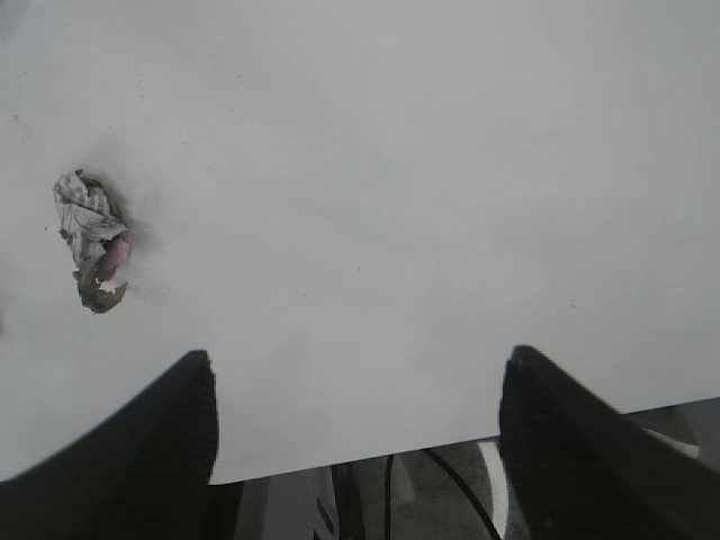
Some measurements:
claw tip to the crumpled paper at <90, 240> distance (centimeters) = 20
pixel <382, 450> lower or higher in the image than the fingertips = lower
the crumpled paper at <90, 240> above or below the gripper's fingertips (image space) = above
